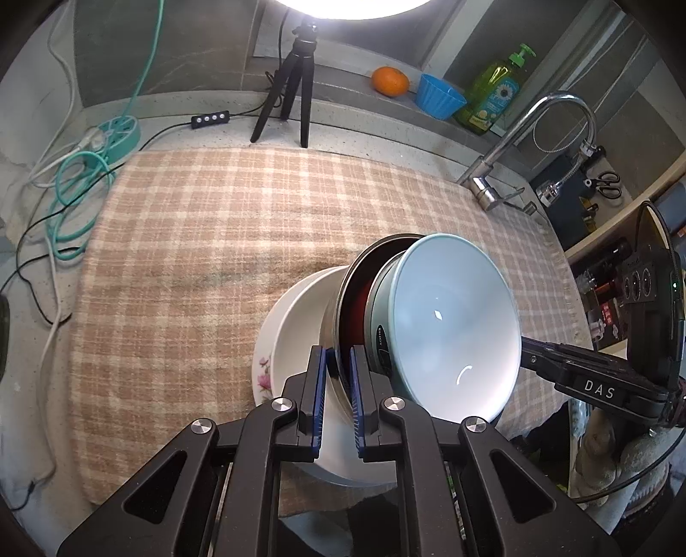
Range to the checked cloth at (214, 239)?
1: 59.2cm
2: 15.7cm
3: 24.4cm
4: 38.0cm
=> 3
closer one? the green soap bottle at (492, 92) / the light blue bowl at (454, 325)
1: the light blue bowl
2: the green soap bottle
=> 1
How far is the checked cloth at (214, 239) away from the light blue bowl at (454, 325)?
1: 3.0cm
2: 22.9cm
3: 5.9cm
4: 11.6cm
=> 2
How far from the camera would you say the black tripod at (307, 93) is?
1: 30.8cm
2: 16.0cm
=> 1
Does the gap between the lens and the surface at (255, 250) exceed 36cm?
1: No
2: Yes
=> 1
